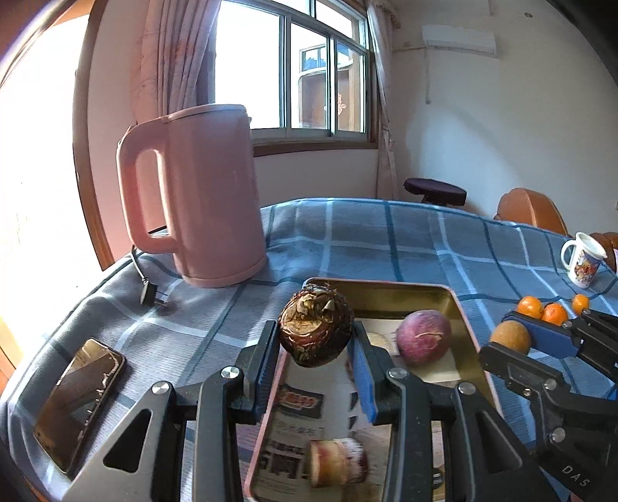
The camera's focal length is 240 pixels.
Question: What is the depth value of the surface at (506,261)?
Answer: That's 0.335 m.

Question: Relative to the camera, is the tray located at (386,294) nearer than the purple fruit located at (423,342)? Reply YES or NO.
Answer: NO

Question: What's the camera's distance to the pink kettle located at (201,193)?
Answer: The camera is 0.245 m from the pink kettle located at (201,193).

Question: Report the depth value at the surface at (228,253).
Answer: Depth: 0.289 m.

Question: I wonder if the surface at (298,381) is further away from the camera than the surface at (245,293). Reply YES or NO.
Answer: NO

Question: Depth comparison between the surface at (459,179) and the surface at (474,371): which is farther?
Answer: The surface at (459,179) is farther.

